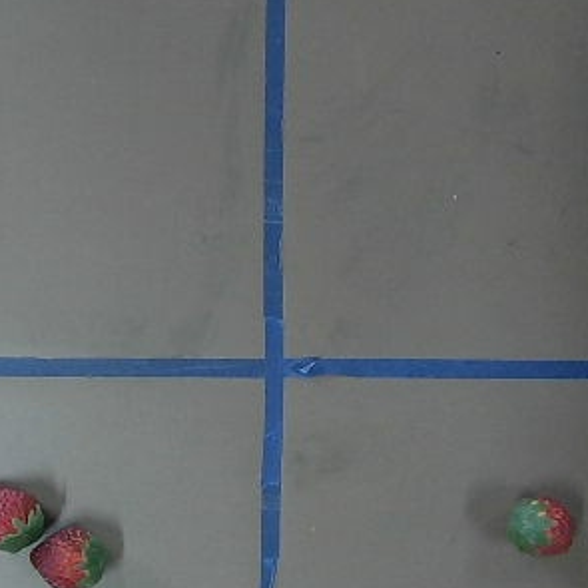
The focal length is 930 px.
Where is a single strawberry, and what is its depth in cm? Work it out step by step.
Location: (541, 525)
Edges: (507, 526), (575, 526)
Apparent span = 575 - 507 = 68 px
Actual span ≈ 3.3 cm
Depth = focal length × actual span / apparent span = 930 × 3.3 / 68 = 45.1 cm
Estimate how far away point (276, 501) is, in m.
0.49
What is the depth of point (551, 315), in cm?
48.3
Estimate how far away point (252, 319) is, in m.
0.48
